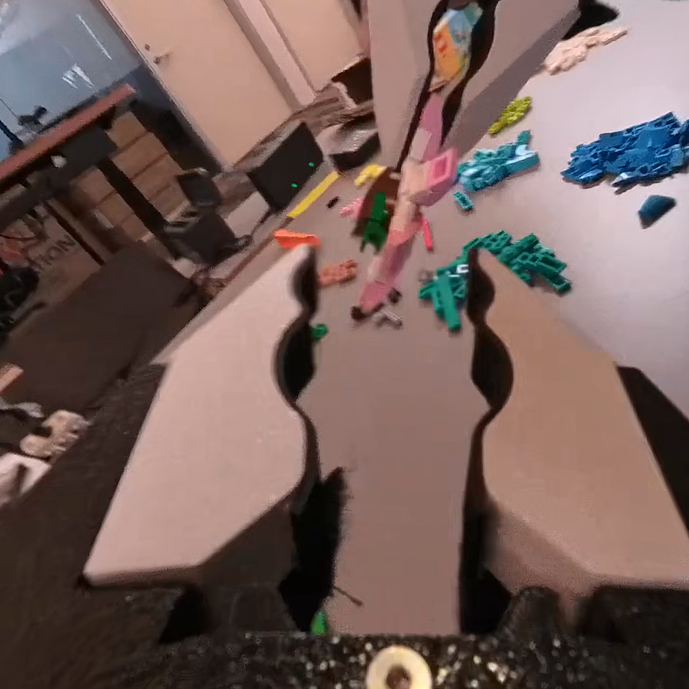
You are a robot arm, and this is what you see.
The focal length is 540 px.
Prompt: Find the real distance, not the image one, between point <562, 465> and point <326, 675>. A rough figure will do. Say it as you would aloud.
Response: Four centimetres.

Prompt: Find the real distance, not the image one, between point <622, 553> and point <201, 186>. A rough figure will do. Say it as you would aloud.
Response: Sixty-two centimetres.

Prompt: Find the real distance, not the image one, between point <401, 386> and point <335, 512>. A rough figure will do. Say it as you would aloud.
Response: Eight centimetres.

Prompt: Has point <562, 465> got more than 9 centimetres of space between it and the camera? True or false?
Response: False.

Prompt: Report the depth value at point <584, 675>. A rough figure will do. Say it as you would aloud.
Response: Five centimetres.

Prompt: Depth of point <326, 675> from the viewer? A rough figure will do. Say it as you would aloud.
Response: Five centimetres.

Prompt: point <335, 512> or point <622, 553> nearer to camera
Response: Point <622, 553>.

